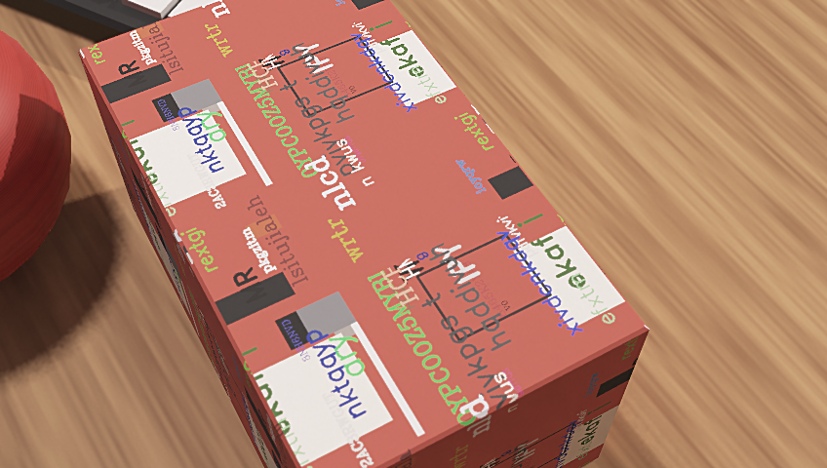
What's the distance from my viewpoint to pixel (715, 328)? Tell me briefly.
29.7 cm, roughly.
In this photo, does pixel (482, 271) lie less than 10 cm from the point the shot was taken from?
no
For pixel (64, 134) and pixel (470, 94), which is farther from the camera? Tell me briefly.
I'd go with pixel (470, 94).
distance from pixel (482, 271) to pixel (64, 134)? Tell me briefly.
Close to 13.0 cm.
